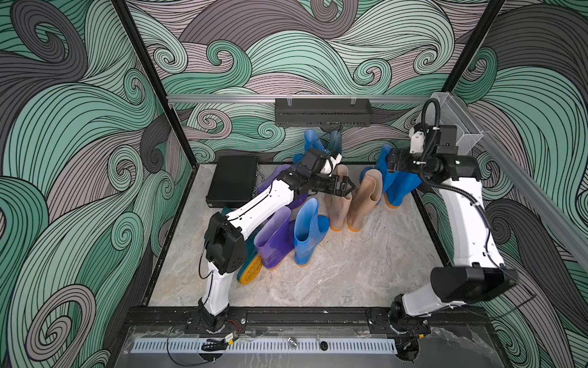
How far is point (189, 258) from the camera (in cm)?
89.7
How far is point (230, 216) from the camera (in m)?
0.51
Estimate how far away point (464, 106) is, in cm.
85.4
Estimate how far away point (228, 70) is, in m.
0.90
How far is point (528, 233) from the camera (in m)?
0.64
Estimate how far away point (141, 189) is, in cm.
84.9
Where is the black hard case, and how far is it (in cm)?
(235, 178), 109.8 cm
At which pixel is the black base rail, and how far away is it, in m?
(139, 320), 0.759 m
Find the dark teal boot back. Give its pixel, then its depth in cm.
(335, 145), 103.6 cm
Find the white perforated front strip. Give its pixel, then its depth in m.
(332, 346), 0.710 m
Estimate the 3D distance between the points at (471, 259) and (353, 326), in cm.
48.5
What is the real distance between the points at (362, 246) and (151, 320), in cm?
82.3
